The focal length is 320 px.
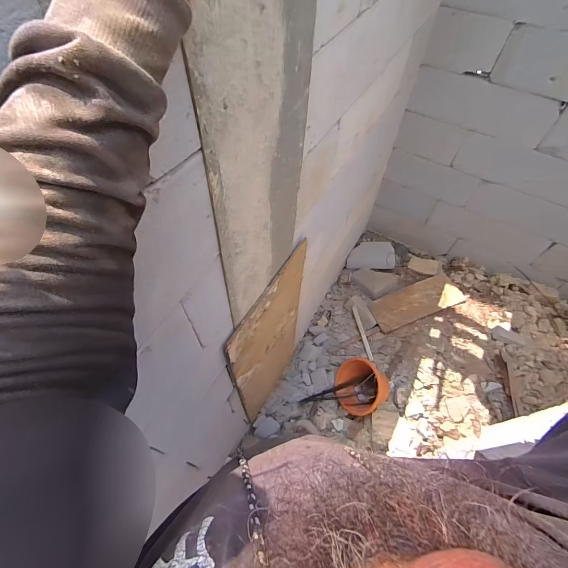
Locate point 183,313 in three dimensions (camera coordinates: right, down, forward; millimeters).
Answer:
(-167, 48, 533)

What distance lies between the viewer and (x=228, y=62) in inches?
14.02

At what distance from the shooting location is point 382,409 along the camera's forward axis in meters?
1.533

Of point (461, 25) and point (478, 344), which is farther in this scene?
point (478, 344)

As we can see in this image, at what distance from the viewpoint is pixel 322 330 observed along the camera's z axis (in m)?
1.853

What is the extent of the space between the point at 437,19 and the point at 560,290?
156.0 cm

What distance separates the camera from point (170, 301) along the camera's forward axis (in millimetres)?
485

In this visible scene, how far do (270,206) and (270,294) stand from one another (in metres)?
0.294

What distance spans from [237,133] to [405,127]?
5.154 ft

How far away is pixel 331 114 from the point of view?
731mm

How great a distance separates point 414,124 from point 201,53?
1642mm

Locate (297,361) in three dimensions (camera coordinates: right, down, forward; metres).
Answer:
(0.071, 0.419, 1.738)

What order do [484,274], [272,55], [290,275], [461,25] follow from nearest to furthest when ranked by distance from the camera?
1. [272,55]
2. [290,275]
3. [461,25]
4. [484,274]

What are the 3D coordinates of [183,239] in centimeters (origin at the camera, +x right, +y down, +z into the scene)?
(-13.9, -6.1, 44.4)

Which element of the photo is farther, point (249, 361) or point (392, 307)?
point (392, 307)

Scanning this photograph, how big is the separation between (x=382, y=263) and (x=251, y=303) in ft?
4.835

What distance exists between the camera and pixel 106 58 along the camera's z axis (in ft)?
0.543

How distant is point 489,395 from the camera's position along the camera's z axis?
5.229 ft

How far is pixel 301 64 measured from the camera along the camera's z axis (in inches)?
19.35

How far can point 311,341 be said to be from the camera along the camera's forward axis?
183.6cm

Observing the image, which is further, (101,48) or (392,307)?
(392,307)

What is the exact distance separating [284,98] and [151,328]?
40.3 cm

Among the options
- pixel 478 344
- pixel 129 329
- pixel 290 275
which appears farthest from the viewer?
pixel 478 344
